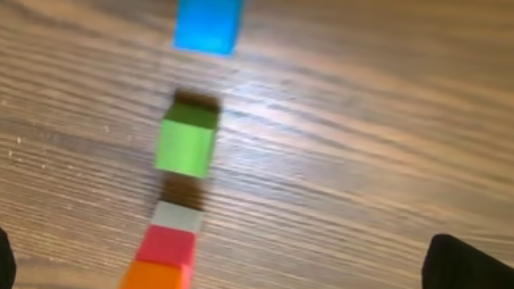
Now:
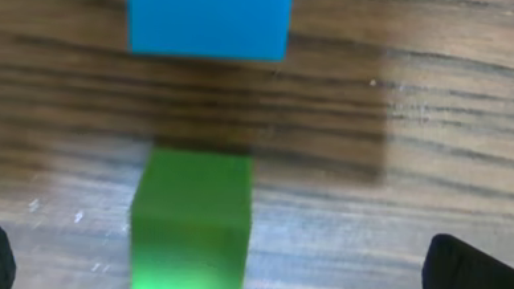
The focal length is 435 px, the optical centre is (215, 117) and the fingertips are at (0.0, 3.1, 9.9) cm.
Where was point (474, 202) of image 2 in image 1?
[331, 150]
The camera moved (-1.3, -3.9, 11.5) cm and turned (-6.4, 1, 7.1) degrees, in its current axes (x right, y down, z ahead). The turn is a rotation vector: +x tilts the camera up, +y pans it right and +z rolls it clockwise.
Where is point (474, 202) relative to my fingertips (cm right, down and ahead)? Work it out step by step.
Same point in image 1: (331, 150)
Lens distortion: small
With the camera's turn undone = (331, 150) rotated by (6.4, -1, -7.1) degrees = (323, 87)
Parallax in x = 323 - 474 = -151 px
Pixels from centre = 323 - 215 = 108 px
Depth = (focal length * move right - pixels from centre * move ahead) / parallax = (435 * (-1.3) - 108 * 11.5) / (-151) = (-565.5 - 1242) / (-151) = -1807.5 / (-151) = 12.0 cm
Right of the camera = (x - centre x) * depth / focal length = (474 - 215) * 12.0 / 435 = 7.1 cm
Down from the camera = (y - centre y) * depth / focal length = (202 - 117) * 12.0 / 435 = 2.3 cm
From the fingertips = (right, down, depth) - fingertips = (7.1, 2.3, 12.0) - (0.0, 3.1, 9.9) = (7.1, -0.8, 2.1) cm
Between the fingers? no
